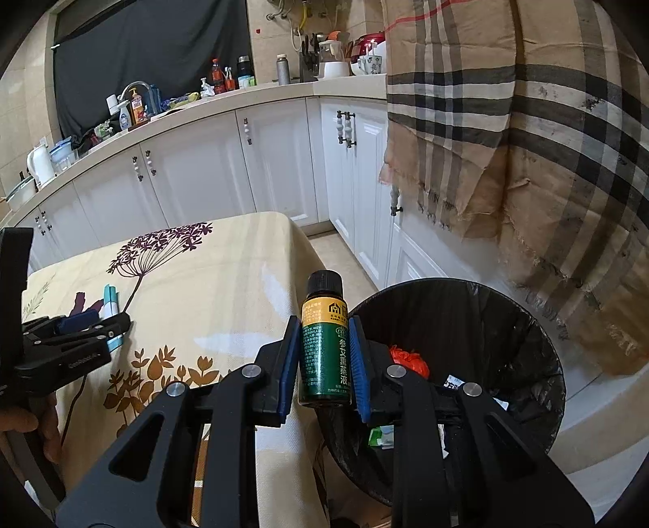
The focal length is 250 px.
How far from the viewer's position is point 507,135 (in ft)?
0.642

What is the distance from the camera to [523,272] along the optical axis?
0.224 meters

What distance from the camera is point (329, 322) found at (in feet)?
0.360

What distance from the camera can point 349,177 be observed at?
0.857m

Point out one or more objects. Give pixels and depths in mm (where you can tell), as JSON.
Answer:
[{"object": "black cap", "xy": [324, 282], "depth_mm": 128}, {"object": "tube", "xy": [108, 303]}, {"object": "red scrap", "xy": [408, 360]}, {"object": "checked cloth", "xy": [527, 142]}, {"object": "black-lined bin", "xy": [467, 325], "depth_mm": 282}]

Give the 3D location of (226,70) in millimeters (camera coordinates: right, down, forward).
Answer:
(-599, -1162, 1098)

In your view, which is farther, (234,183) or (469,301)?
(234,183)

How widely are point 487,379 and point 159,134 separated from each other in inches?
48.41

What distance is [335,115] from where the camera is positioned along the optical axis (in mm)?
786

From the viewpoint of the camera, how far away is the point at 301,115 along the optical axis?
3.004ft

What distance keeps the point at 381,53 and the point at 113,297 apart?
98.9 centimetres

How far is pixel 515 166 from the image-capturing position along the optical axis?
208 millimetres

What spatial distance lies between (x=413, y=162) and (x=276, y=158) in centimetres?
76.2

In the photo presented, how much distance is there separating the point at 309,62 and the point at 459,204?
124.4 centimetres

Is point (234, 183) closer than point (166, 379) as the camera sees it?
No

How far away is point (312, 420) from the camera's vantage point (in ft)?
0.450

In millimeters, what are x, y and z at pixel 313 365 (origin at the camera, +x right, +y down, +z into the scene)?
(-5, 42, 96)

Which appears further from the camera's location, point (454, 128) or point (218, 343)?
point (454, 128)
